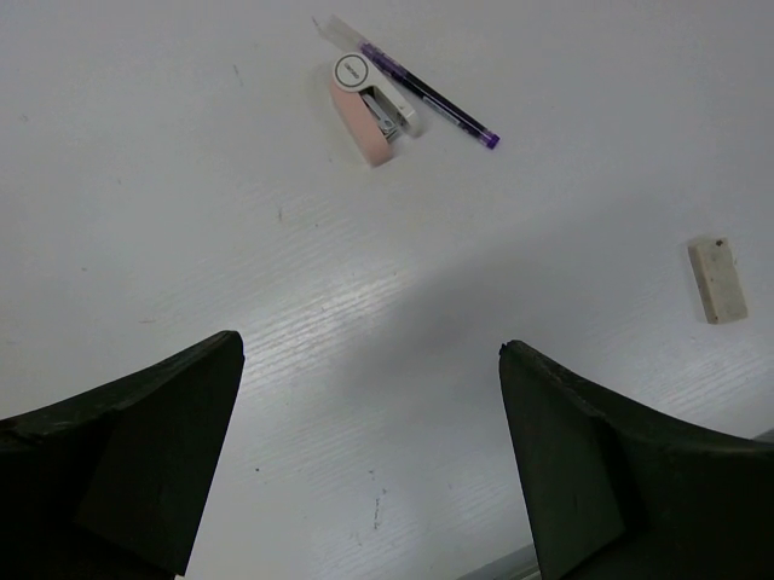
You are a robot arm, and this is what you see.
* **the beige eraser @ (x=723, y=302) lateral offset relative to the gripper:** 22.3 centimeters to the right.
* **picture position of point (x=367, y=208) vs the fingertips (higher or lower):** Higher.
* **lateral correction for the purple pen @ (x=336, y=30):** Left.
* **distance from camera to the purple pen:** 32.5 centimeters.
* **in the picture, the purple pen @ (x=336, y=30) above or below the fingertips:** Above.
